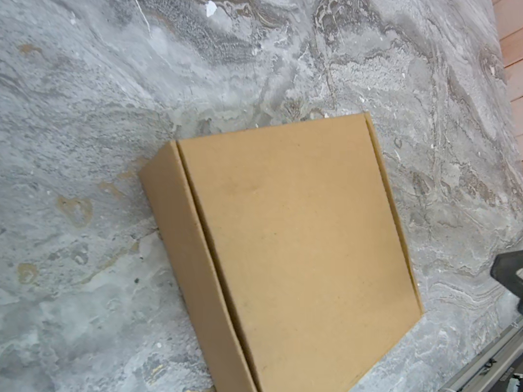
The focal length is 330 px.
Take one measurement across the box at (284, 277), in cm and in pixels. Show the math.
Physical size ≈ 15.7 cm
Edges: (188, 312), (403, 235)
Size in the image = √((403 - 188)² + (312 - 235)²) = 228 px
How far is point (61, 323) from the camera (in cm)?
15.4
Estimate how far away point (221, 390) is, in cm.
18.8
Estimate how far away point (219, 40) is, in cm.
22.8
